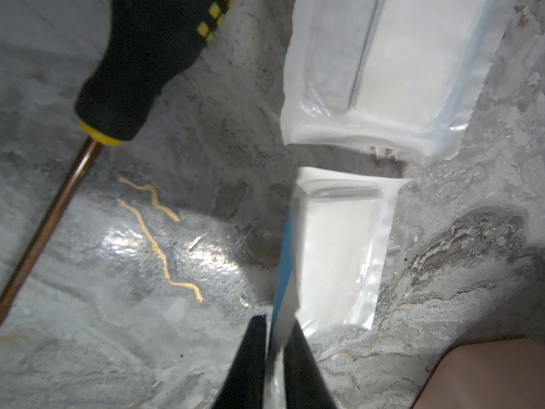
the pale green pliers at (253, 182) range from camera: No pale green pliers in view.
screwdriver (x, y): (135, 61)
